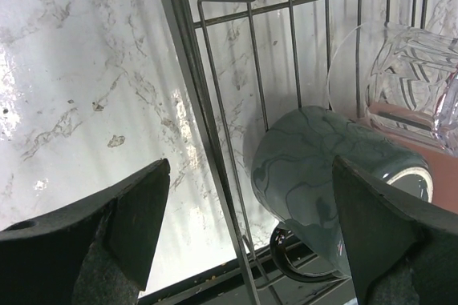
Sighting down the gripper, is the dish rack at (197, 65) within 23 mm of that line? nope
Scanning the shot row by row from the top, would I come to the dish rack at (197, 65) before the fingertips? yep
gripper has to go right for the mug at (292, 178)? yep
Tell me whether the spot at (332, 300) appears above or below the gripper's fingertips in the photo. below
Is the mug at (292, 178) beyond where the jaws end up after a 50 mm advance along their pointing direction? nope
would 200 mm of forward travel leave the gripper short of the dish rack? nope
